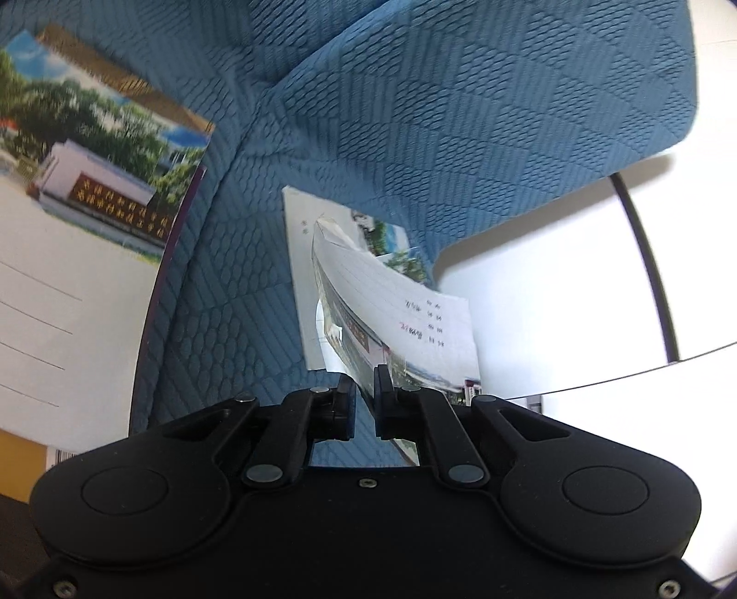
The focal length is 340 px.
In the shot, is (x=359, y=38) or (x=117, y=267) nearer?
(x=117, y=267)

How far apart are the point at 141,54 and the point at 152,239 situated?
0.663ft

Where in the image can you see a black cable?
(644, 258)

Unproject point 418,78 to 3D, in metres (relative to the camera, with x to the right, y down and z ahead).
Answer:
(0.052, -0.218, 0.302)

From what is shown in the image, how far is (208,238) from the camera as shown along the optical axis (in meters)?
0.243

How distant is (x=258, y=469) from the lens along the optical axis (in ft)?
0.197

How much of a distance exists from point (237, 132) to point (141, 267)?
19.0 centimetres

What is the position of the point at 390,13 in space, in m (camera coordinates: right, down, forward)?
(0.022, -0.256, 0.241)

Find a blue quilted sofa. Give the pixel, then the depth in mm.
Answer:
(460, 115), 339 mm

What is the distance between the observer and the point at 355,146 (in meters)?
0.375

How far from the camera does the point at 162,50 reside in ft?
0.716

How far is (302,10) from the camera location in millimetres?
248

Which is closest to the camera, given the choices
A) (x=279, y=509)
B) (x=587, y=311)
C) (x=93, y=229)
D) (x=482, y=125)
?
(x=279, y=509)

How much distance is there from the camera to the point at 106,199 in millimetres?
141

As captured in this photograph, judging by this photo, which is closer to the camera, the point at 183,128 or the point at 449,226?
the point at 183,128

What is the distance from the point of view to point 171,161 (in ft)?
0.591

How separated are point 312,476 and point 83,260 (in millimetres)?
153

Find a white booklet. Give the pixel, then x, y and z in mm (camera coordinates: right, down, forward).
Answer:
(299, 258), at (-63, -31, 318)

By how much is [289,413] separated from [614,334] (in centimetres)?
49.7

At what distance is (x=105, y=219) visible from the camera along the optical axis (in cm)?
13.9
